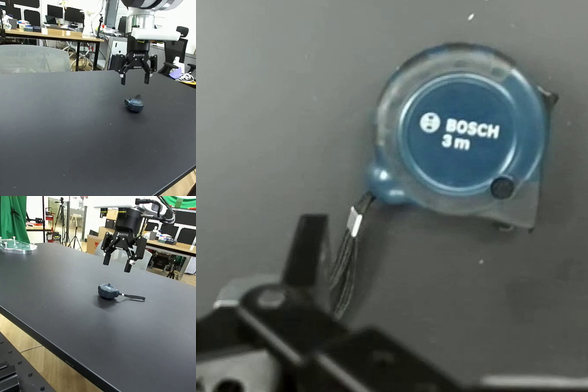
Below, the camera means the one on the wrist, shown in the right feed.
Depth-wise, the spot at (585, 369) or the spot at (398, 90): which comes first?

the spot at (398, 90)

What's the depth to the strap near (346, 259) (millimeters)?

260 mm

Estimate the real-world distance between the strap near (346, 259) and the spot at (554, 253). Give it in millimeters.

84 mm

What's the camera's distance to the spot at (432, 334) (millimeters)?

267 mm

